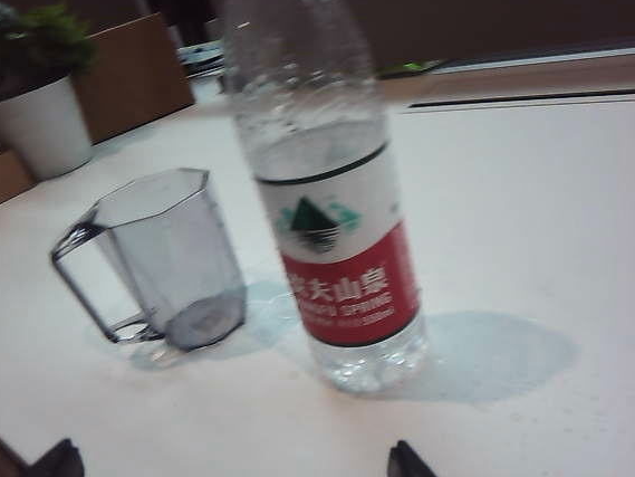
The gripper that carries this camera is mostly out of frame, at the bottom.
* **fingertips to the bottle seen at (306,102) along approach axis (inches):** 5.3
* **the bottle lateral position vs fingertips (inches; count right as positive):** +0.6
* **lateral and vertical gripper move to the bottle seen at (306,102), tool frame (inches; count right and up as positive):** (+0.6, +1.3)
